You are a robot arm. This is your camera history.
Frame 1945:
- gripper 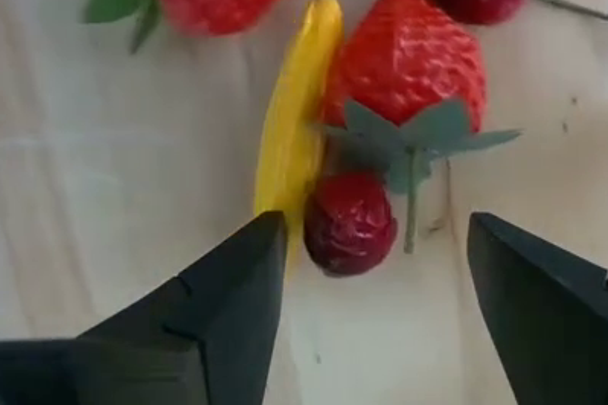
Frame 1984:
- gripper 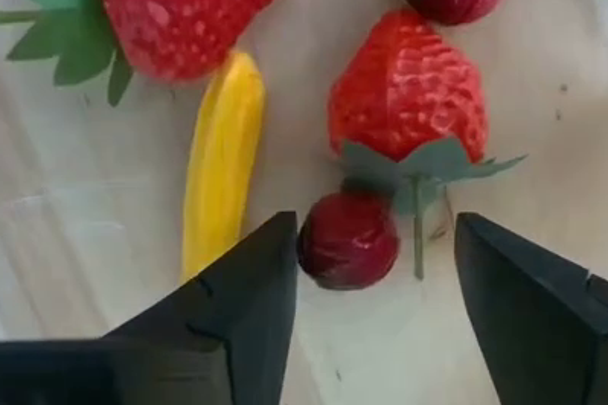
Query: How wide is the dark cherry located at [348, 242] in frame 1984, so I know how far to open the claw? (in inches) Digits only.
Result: 0.8
